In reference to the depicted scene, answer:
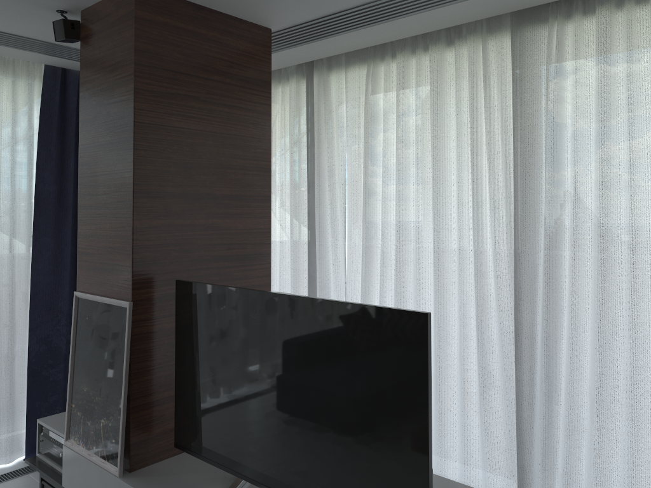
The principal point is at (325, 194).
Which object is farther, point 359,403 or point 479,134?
point 479,134

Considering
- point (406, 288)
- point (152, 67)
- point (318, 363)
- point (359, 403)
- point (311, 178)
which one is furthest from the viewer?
point (311, 178)

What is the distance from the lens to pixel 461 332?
2.97m

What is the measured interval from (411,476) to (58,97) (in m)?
3.31

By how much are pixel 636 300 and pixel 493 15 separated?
148 cm

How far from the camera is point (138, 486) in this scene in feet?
7.22

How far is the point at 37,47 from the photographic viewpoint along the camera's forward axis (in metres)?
3.28

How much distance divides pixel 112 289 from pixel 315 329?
1.06 meters

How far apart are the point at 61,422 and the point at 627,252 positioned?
2854mm

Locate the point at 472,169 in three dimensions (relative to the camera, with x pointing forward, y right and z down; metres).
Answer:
(2.92, 0.76, -0.12)

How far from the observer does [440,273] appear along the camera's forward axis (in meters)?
3.05

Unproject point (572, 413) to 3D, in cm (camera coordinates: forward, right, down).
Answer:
(257, 113, 101)

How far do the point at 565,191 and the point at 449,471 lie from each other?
1619mm

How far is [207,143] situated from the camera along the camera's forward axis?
8.68ft

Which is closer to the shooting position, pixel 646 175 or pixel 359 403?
pixel 359 403

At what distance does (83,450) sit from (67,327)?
1524 millimetres

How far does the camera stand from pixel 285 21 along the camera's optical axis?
2873 mm

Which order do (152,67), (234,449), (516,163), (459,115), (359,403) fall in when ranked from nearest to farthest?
1. (359,403)
2. (234,449)
3. (152,67)
4. (516,163)
5. (459,115)

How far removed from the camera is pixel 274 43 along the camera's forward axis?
3.22 m

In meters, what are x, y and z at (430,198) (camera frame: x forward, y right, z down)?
(3.18, 0.60, 0.03)

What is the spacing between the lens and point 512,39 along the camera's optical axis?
2.82 meters

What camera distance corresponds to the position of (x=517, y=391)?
9.02ft
